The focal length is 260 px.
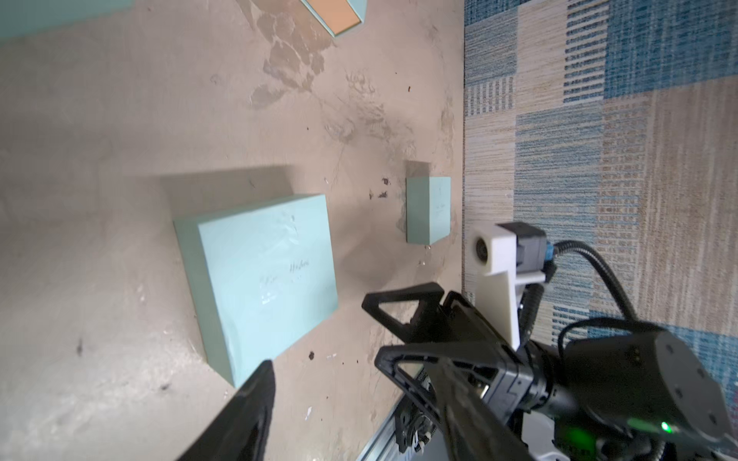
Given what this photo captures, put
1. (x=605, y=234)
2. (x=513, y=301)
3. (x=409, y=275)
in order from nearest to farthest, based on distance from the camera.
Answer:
(x=513, y=301) → (x=409, y=275) → (x=605, y=234)

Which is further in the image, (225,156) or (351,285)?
(351,285)

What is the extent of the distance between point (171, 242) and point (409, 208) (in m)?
0.29

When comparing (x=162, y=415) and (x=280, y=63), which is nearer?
(x=162, y=415)

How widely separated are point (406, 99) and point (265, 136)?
0.792ft

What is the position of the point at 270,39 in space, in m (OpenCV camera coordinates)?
(-0.064, -0.128, 0.191)

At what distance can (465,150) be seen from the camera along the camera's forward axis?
2.105ft

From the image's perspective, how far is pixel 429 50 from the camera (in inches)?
16.47

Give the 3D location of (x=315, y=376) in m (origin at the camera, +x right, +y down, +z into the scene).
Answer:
(-0.039, 0.135, 0.242)

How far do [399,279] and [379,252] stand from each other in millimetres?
69

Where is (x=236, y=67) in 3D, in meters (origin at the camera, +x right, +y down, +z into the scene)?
(-0.081, -0.098, 0.172)

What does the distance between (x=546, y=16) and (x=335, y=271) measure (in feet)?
2.10

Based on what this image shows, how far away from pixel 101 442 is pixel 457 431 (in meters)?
0.17

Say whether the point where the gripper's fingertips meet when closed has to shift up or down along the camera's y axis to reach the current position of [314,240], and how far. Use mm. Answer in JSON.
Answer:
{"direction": "up", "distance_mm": 39}

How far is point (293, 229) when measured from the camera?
0.567 ft

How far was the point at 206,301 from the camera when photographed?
0.14 meters

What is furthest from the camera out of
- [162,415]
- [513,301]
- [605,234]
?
[605,234]

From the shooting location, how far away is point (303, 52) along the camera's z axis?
0.708 feet

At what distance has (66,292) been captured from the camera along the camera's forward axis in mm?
116

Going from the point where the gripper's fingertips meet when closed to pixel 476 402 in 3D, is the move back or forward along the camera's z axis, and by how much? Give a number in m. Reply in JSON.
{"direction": "back", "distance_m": 0.018}

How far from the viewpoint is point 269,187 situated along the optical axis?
0.644 ft

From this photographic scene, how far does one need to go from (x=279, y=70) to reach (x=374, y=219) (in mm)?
174

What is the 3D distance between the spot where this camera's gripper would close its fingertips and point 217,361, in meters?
0.10

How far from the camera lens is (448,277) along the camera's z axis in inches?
21.31

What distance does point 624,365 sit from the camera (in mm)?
172

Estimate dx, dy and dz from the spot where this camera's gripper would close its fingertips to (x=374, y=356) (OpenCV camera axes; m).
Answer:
(0.022, 0.106, 0.228)

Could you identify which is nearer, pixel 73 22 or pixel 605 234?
pixel 73 22
